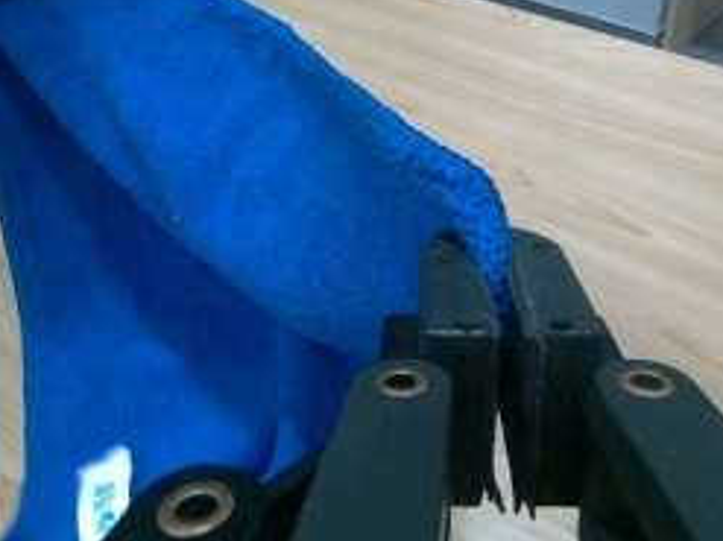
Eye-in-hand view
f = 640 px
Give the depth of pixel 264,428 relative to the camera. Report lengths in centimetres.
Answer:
25.8 centimetres.
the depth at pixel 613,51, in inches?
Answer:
17.6 inches.
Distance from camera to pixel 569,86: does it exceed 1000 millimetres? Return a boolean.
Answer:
False
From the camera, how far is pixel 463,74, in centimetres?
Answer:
45.0 centimetres.
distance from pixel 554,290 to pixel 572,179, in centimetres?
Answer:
29.1 centimetres.
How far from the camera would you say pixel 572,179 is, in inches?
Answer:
14.0 inches.
